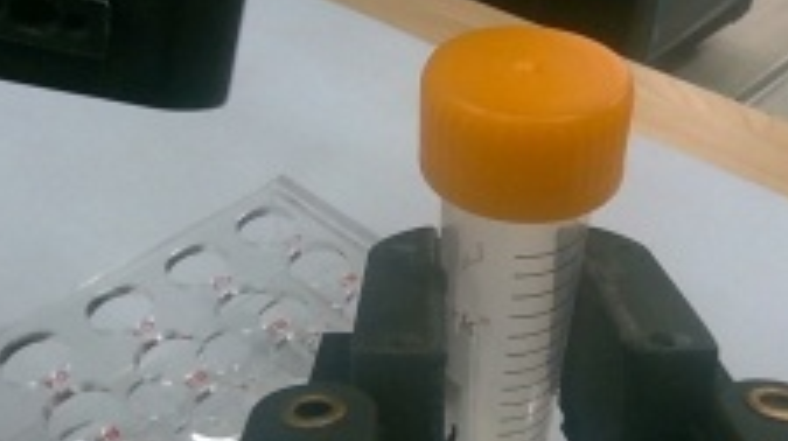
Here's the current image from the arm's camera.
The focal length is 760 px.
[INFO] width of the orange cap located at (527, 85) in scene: 2 cm
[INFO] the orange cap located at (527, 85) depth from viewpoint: 7 cm
